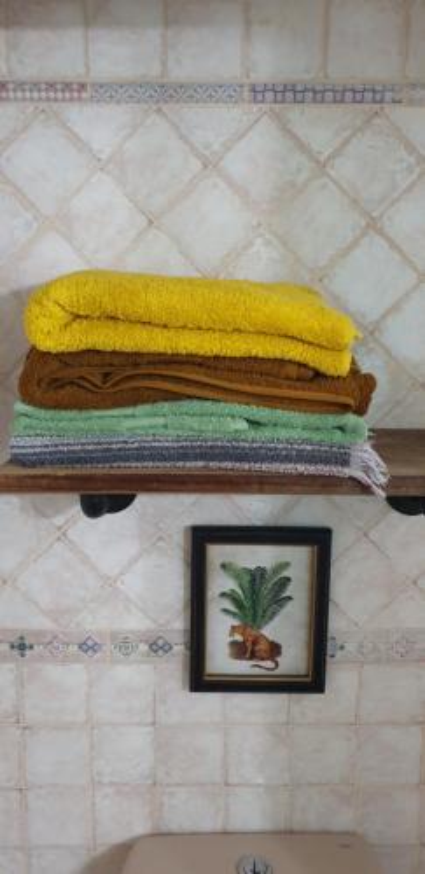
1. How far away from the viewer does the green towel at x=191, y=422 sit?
Approx. 1.59 m
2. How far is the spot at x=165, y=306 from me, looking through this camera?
Approx. 1.55 m
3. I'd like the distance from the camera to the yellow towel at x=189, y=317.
Approx. 1.55 m
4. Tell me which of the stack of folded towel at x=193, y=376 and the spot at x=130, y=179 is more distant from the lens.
The spot at x=130, y=179
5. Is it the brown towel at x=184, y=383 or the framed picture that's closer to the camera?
The brown towel
